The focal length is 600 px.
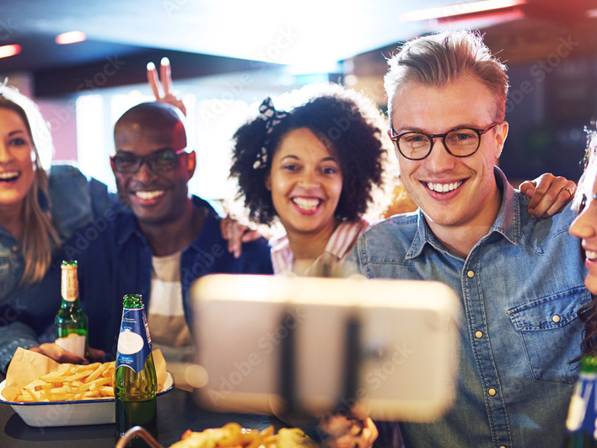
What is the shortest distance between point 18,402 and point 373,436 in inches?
29.7

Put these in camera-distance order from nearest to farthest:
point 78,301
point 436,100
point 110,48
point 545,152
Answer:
point 436,100
point 78,301
point 545,152
point 110,48

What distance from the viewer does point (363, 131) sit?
6.54 ft

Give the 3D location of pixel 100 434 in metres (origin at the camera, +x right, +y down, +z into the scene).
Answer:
(-0.43, 0.45, 1.27)

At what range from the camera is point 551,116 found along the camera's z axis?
432cm

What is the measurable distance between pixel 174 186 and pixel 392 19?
315 centimetres

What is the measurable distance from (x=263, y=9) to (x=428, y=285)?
3100mm

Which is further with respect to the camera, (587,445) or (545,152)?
(545,152)

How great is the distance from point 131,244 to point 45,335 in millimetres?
431

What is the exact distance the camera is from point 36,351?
60.5 inches

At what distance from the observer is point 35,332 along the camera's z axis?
6.63 feet

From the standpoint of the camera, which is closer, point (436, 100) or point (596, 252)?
point (596, 252)

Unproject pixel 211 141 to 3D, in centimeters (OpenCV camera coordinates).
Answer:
(-121, -114, 831)

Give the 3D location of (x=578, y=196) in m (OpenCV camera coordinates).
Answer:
(0.59, -0.06, 1.26)

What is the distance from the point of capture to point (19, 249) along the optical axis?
2126 millimetres

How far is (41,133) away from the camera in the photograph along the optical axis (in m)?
2.31

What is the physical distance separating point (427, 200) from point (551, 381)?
0.52 meters

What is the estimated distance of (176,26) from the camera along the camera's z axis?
4952mm

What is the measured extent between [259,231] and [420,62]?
86 centimetres

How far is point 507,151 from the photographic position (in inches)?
176

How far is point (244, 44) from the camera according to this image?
19.2 ft

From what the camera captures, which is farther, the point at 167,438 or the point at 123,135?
the point at 123,135

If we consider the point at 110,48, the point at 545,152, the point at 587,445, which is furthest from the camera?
the point at 110,48
